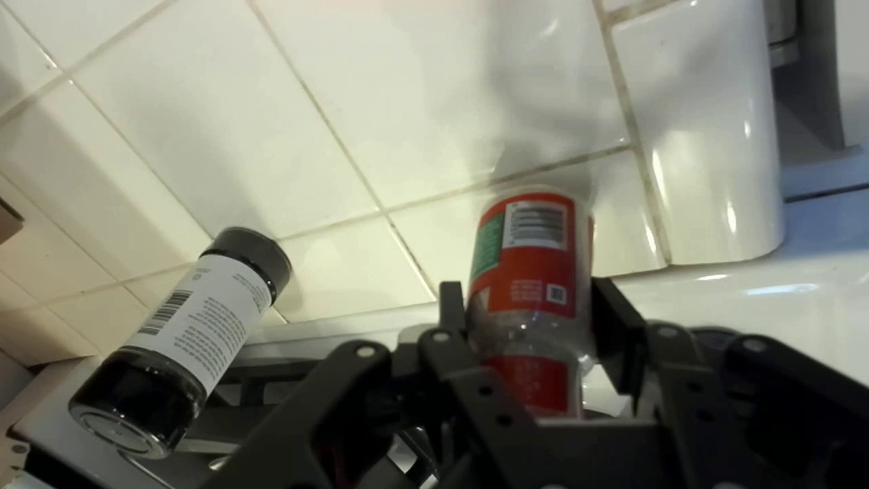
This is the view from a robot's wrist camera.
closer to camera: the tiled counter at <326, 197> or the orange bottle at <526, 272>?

The orange bottle

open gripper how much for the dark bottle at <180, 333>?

About 0.04 metres

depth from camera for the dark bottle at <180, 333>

About 0.22 metres

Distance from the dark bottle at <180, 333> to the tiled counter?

About 0.09 metres

